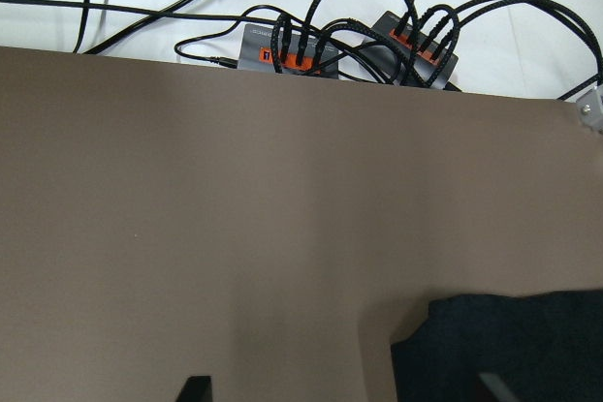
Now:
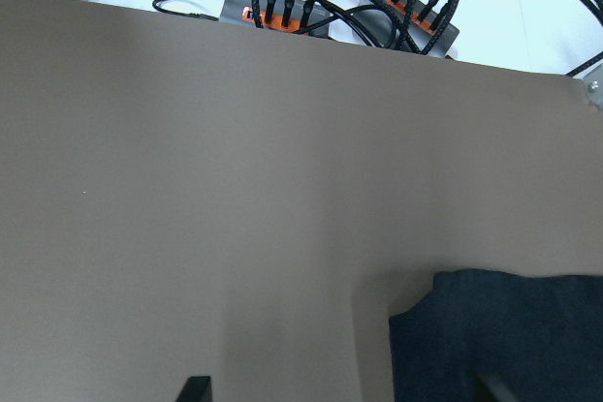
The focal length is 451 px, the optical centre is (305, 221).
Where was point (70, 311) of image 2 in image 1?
[131, 345]
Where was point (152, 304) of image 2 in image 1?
[203, 335]
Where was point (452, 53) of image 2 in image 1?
[452, 79]
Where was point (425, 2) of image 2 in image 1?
[426, 34]
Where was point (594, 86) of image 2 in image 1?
[587, 109]
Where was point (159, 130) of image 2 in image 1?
[196, 173]
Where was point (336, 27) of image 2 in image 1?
[345, 63]
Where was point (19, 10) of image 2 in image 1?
[62, 68]
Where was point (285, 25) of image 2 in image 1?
[298, 64]
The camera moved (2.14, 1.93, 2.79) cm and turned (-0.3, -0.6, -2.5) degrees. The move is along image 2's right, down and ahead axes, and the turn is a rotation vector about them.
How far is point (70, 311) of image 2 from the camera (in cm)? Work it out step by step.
In image 1: (131, 345)
Lens distortion: small
Corrected for the turn = (131, 345) rotated by (0.3, 0.6, 2.5) degrees = (131, 334)
Parallax in x = 131 - 70 = 61 px
Pixels from centre = 131 - 305 = -174 px
Depth = (focal length * move right - pixels from centre * move ahead) / parallax = (451 * 2.14 - (-174) * 2.79) / 61 = (965.14 - (-485.46)) / 61 = 1450.6 / 61 = 23.8 cm
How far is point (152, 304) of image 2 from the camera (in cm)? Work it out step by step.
In image 1: (203, 335)
Lens distortion: small
Corrected for the turn = (203, 335) rotated by (0.3, 0.6, 2.5) degrees = (203, 328)
Parallax in x = 203 - 152 = 51 px
Pixels from centre = 203 - 305 = -102 px
Depth = (focal length * move right - pixels from centre * move ahead) / parallax = (451 * 2.14 - (-102) * 2.79) / 51 = (965.14 - (-284.58)) / 51 = 1249.72 / 51 = 24.5 cm
